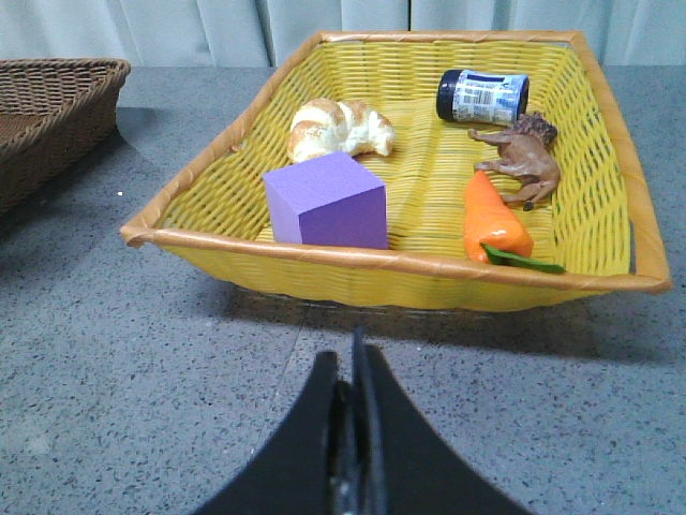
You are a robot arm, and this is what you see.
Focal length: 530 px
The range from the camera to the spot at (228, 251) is 0.29 metres.
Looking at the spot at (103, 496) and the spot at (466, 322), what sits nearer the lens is the spot at (103, 496).
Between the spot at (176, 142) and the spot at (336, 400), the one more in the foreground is the spot at (336, 400).
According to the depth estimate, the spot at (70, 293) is 0.38 metres from the camera.
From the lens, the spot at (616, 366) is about 0.30 metres away.
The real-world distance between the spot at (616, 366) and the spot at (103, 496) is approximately 0.28 metres.
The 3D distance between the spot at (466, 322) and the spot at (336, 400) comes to 0.25 metres.
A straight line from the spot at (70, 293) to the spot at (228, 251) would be 0.16 metres long.
